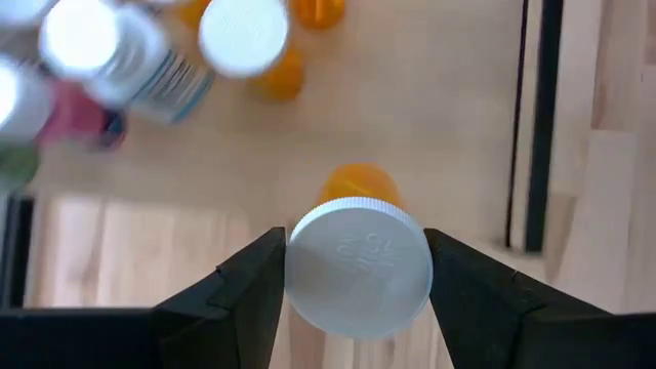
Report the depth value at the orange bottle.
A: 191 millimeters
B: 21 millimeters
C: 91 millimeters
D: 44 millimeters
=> C
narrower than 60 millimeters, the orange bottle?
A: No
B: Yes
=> B
